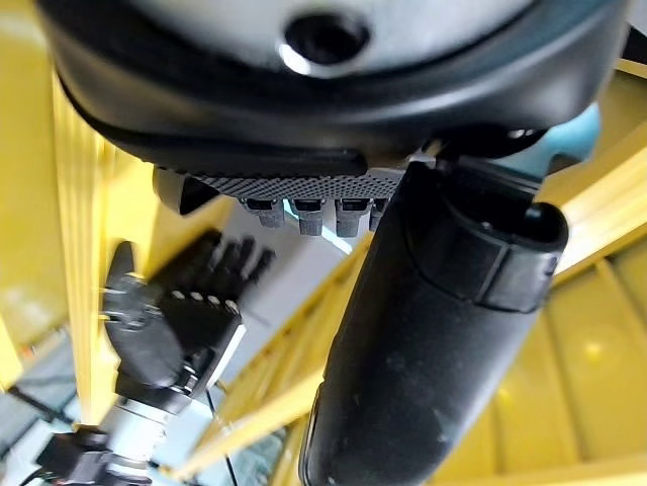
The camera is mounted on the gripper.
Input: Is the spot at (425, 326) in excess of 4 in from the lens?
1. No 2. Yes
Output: 1
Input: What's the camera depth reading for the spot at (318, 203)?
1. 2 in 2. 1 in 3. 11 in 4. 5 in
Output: 4
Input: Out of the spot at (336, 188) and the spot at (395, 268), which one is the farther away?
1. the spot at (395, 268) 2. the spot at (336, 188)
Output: 2
